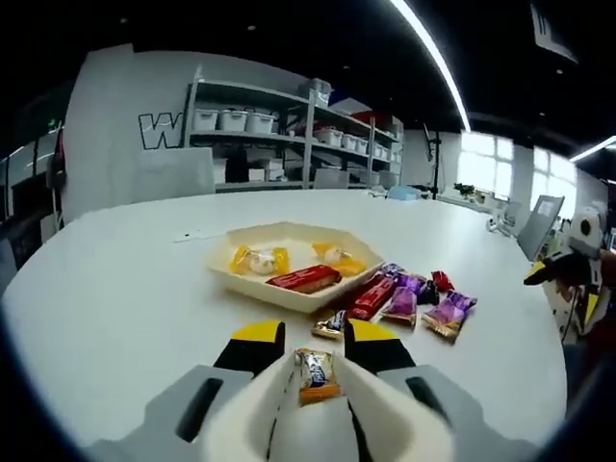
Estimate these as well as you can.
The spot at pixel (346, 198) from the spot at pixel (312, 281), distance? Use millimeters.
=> around 811 mm
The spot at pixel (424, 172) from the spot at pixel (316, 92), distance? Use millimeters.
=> around 3643 mm
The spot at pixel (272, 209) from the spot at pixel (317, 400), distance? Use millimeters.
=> around 568 mm
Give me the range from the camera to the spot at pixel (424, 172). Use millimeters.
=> around 4501 mm
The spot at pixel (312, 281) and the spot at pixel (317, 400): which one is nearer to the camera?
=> the spot at pixel (317, 400)
